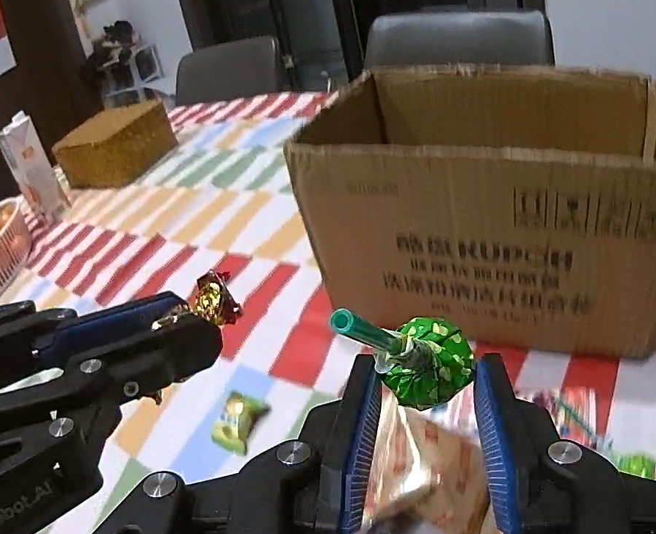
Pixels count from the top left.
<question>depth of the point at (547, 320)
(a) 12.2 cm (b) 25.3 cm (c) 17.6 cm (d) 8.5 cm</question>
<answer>b</answer>
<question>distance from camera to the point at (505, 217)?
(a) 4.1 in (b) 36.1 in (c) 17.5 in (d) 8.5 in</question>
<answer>d</answer>
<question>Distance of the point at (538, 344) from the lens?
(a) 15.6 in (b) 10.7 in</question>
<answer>b</answer>
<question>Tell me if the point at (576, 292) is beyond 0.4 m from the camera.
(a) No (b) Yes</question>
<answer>a</answer>
